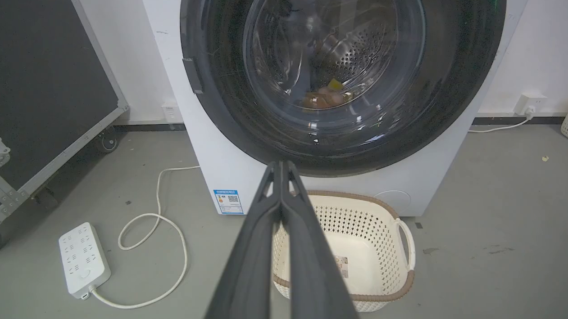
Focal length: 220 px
### Tell which is farther away: the white power strip at <83, 258> or the surface at <70, 79>.
the surface at <70, 79>

### Tell which is farther away: the black wheeled case at <47, 87> or the door at <339, 78>.
the black wheeled case

### Tell which is farther away: the surface at <474, 86> or the surface at <214, 158>.
the surface at <214, 158>

### Tell which is farther away: the surface at <115, 17> or the surface at <412, 250>.
the surface at <115, 17>

### Tell which is farther away: the surface at <352, 79> or the surface at <354, 214>.
the surface at <354, 214>

